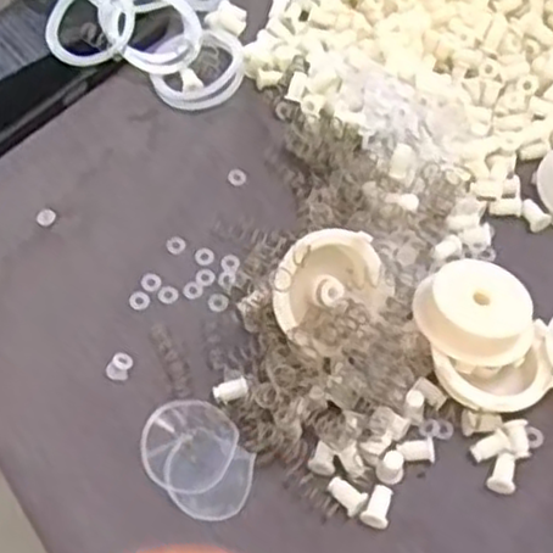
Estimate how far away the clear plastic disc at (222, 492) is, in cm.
36.0
